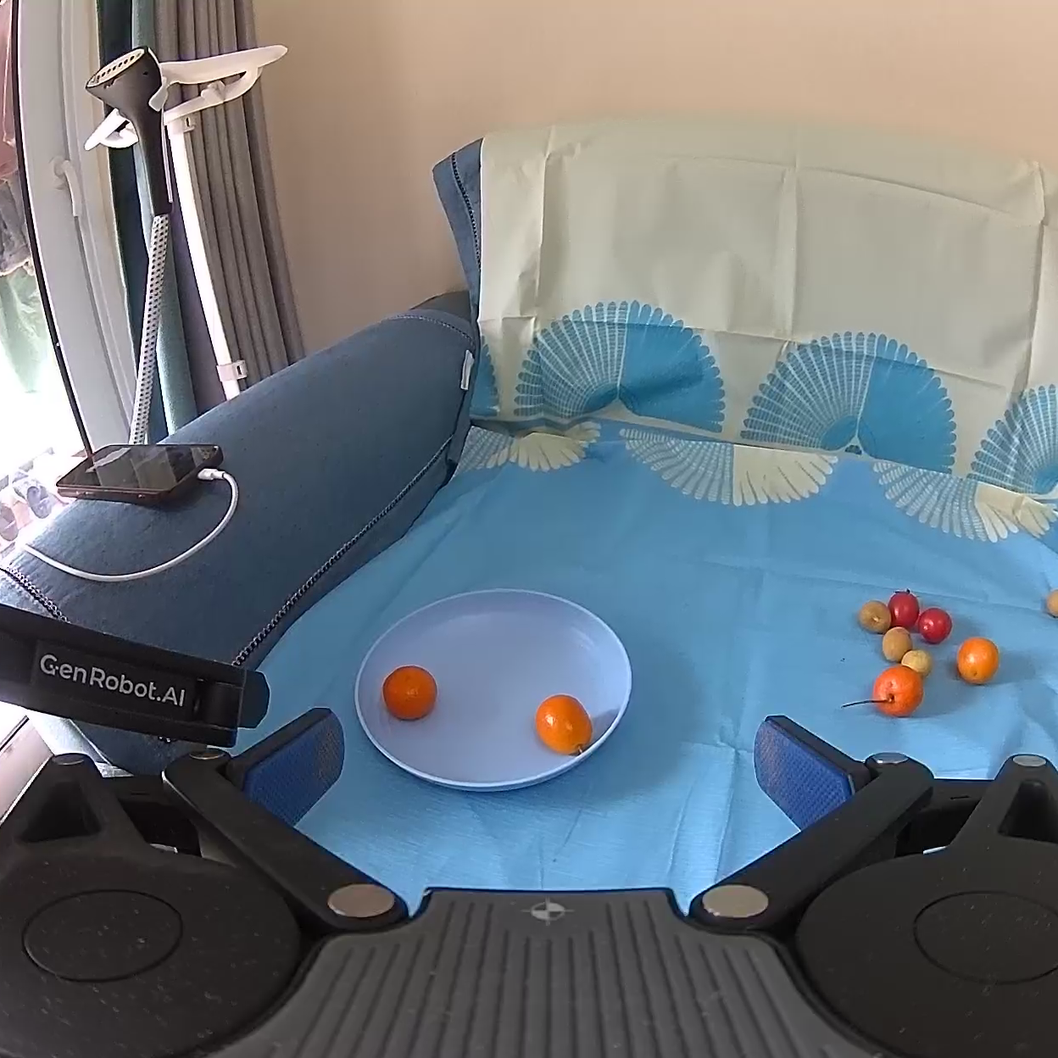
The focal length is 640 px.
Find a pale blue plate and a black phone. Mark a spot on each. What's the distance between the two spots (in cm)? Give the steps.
Pale blue plate: pixel (498, 637), depth ~ 50.7 cm
Black phone: pixel (142, 471), depth ~ 43.2 cm
Difference in the image plane ~ 31.6 cm
Depth difference = 50.7 - 43.2 = 7.5 cm
Total distance = sqrt(difference in the image plane**2 + depth difference**2) = sqrt(31.6**2 + 7.5**2) = 32.5 cm
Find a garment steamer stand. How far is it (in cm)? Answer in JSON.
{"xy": [159, 213], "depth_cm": 65.9}
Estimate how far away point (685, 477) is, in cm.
70.8
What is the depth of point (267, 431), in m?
0.527
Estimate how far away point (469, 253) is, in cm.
80.8
